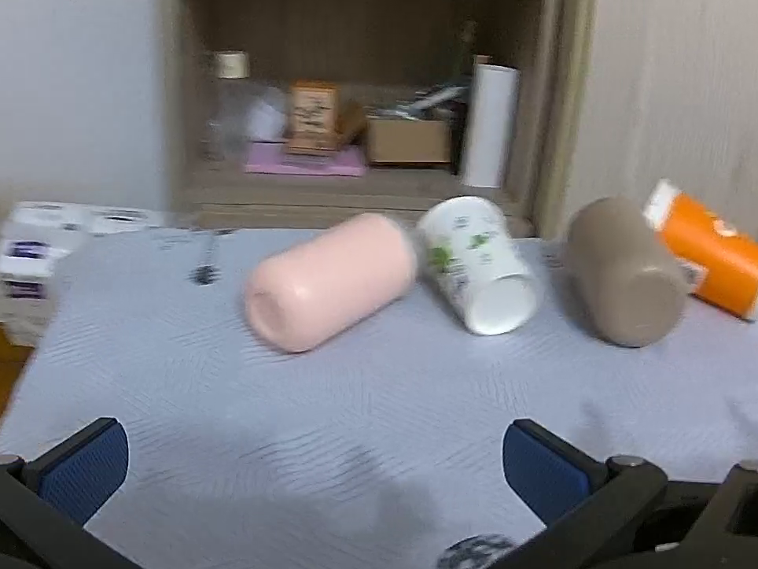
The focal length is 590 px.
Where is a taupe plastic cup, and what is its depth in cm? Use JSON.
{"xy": [631, 286], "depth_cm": 34.9}
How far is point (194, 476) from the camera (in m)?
0.274
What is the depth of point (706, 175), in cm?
68.1
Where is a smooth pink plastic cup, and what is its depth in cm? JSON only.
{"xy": [321, 286], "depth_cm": 34.8}
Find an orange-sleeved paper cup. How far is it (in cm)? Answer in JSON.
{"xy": [732, 271], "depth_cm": 39.8}
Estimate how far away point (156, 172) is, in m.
1.141
